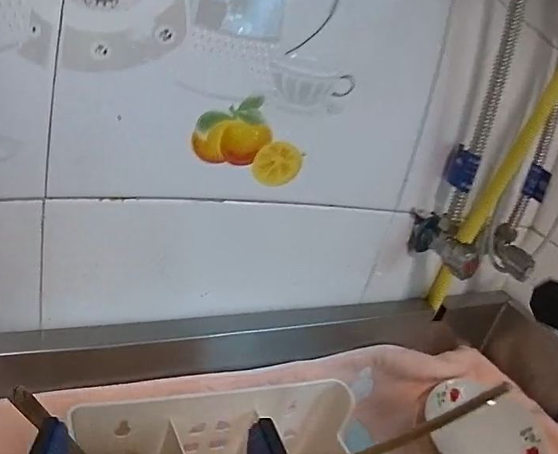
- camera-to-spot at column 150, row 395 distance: 37.3 centimetres.
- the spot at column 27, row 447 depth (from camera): 30.2 centimetres.
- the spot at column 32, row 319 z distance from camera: 32.4 centimetres.
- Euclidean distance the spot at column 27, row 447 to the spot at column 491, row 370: 57.9 centimetres.
